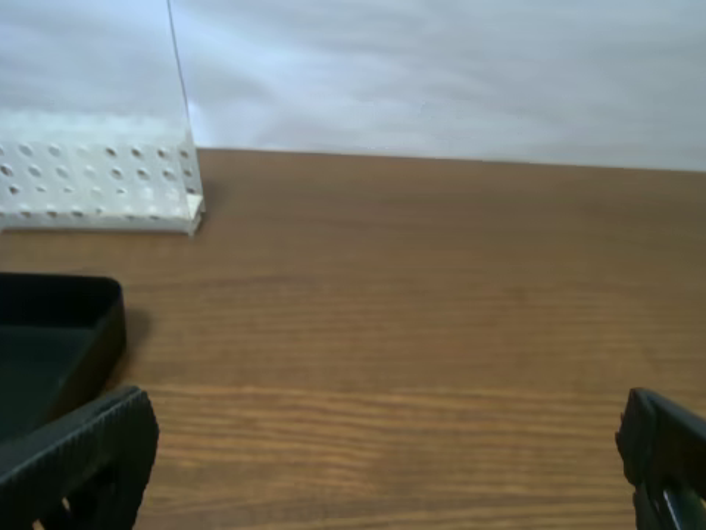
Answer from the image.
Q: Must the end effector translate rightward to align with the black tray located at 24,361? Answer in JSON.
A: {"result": false}
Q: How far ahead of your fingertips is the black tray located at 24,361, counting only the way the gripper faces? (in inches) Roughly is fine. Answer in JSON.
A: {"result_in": 7}
